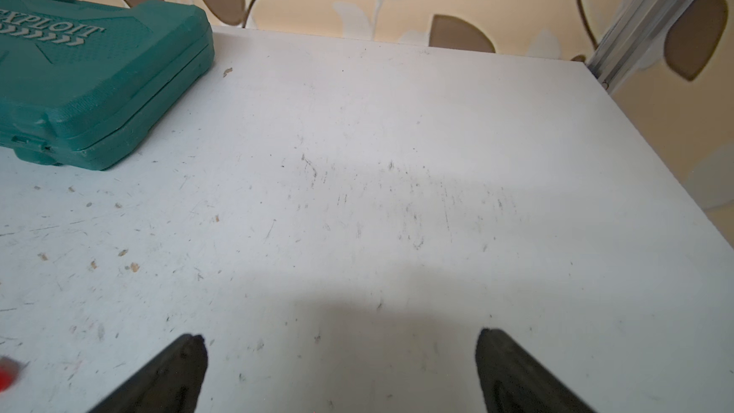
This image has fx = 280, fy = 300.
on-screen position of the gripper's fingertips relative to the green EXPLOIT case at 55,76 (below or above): below
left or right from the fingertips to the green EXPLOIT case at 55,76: left
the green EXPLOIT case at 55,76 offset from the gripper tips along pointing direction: 0.162 m
